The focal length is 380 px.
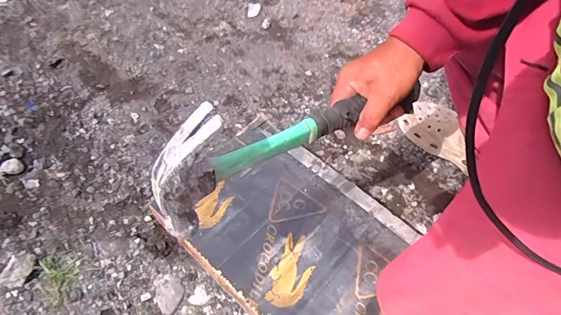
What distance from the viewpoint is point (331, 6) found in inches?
37.72

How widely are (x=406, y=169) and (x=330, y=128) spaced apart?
0.373 meters

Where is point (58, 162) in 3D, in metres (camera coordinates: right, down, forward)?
(-0.399, 0.008, 0.683)

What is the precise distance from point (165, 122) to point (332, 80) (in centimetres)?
36.7

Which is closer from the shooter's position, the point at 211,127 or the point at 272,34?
the point at 211,127

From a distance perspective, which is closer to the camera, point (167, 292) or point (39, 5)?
point (167, 292)

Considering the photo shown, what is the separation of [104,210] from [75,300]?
146mm

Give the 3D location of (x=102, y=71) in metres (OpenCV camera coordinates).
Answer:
(-0.373, -0.180, 0.794)

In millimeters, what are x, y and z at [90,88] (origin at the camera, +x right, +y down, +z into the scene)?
(-386, -141, 773)

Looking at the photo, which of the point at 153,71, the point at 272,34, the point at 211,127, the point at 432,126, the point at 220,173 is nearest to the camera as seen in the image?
the point at 211,127

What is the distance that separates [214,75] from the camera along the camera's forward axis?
82.3 cm

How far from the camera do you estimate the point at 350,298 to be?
0.524 meters

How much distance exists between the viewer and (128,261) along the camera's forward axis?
1.949 feet

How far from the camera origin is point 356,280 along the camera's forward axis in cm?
53.8

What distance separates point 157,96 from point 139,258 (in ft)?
1.098

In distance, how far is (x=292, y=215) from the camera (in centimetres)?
59.0

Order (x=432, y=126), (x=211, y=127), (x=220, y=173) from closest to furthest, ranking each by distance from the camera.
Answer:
1. (x=211, y=127)
2. (x=220, y=173)
3. (x=432, y=126)

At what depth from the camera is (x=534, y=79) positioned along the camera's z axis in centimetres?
38.5

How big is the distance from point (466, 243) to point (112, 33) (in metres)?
0.823

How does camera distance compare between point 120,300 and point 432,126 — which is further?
point 432,126

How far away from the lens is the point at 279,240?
566 millimetres

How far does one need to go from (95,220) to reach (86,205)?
0.033 m

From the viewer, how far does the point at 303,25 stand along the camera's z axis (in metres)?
0.920
